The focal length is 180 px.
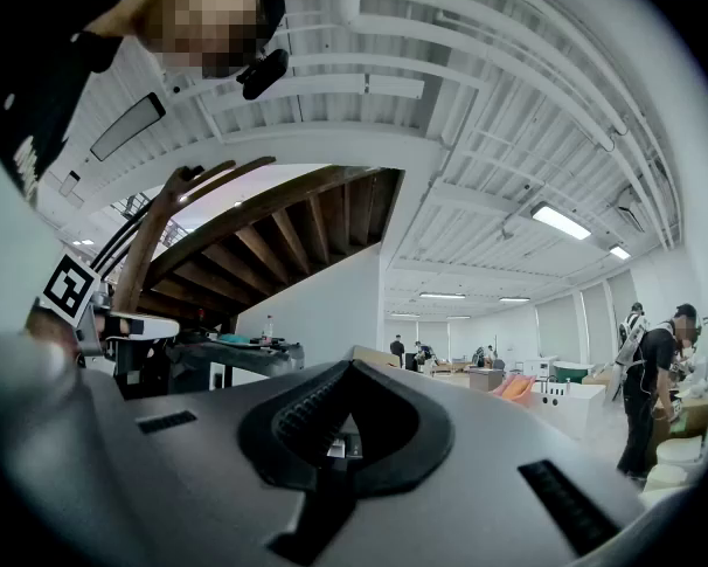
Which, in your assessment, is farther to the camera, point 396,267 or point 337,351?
point 396,267

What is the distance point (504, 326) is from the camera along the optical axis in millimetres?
4397

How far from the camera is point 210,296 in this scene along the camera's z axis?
5.107 ft

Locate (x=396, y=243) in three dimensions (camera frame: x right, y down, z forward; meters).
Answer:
(0.526, -0.488, 2.110)

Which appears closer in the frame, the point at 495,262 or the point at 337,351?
the point at 337,351

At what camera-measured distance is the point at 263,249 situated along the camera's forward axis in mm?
1378

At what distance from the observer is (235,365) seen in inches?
27.54

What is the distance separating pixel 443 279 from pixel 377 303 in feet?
7.214

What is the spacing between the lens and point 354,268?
225.1 centimetres

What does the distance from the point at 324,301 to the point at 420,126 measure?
192.5 cm

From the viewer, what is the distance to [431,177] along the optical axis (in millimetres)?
1159

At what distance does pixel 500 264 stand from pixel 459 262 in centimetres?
88.1

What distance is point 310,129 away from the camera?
88.3cm

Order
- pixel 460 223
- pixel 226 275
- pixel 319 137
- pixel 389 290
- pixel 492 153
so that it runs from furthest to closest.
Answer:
1. pixel 389 290
2. pixel 460 223
3. pixel 226 275
4. pixel 492 153
5. pixel 319 137

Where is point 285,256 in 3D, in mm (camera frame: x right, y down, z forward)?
(-683, -266, 1686)

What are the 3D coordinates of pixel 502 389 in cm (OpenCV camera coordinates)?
(253.4, 184.1, 224.6)

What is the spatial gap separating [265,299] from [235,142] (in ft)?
5.464

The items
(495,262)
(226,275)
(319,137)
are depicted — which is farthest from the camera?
(495,262)

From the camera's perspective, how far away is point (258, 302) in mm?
1997

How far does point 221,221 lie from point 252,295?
4.034 feet

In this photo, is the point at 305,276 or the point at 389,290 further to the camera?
the point at 389,290

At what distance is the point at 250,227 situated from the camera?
1140mm

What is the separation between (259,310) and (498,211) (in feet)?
9.210
